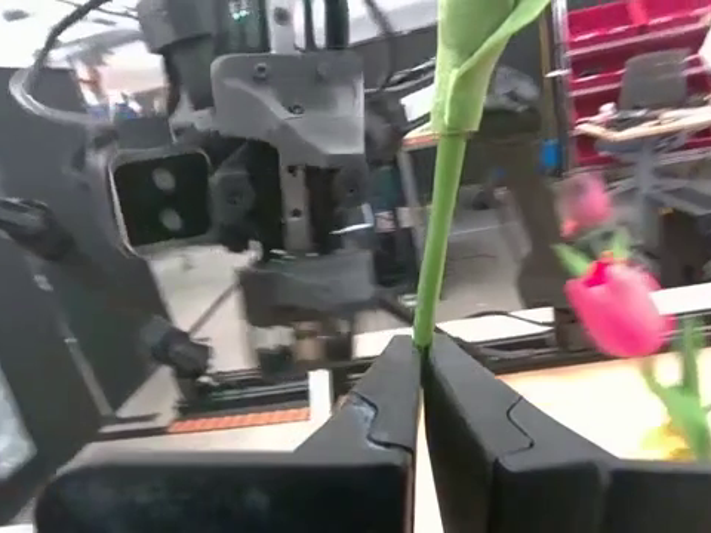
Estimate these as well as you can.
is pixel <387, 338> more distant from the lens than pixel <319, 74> yes
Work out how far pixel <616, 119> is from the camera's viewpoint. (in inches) 116.6 in
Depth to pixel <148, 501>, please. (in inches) 1.4 in
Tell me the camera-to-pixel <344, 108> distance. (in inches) 7.4 in
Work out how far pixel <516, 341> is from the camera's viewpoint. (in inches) 29.1 in
